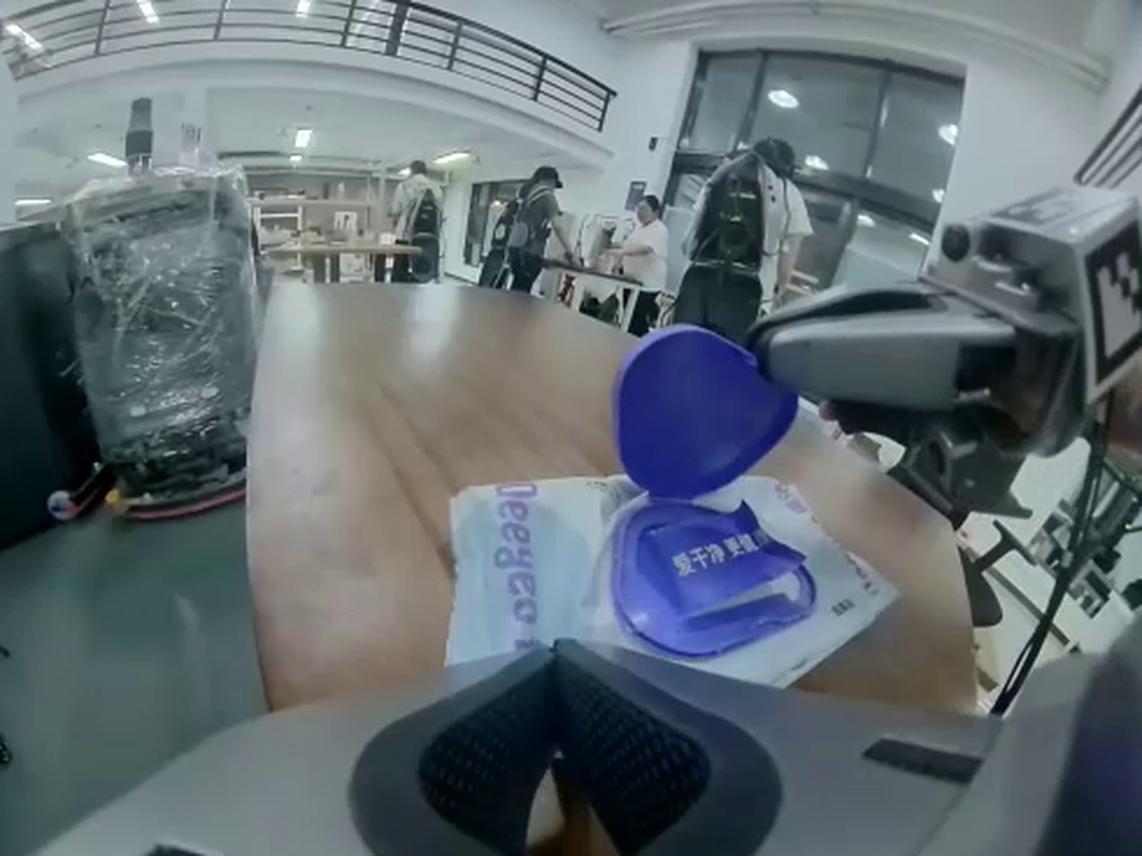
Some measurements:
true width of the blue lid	73 mm.
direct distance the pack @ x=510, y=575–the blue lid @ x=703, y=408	104 mm.
